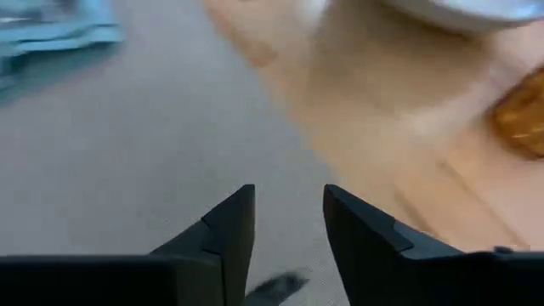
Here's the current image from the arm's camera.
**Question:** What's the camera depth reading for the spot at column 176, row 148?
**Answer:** 22.9 centimetres

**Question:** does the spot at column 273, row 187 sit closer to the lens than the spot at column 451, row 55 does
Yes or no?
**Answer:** yes

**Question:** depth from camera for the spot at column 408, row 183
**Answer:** 21.4 centimetres

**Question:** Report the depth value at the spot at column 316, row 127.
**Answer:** 23.5 centimetres

